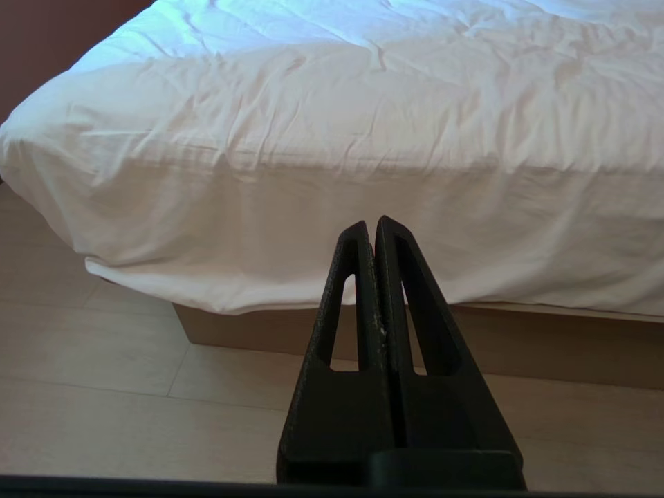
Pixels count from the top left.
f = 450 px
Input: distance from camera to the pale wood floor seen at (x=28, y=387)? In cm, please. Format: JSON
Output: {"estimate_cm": 97.6}
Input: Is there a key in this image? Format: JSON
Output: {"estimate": false}
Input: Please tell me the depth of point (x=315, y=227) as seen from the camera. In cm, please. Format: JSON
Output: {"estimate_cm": 62.9}
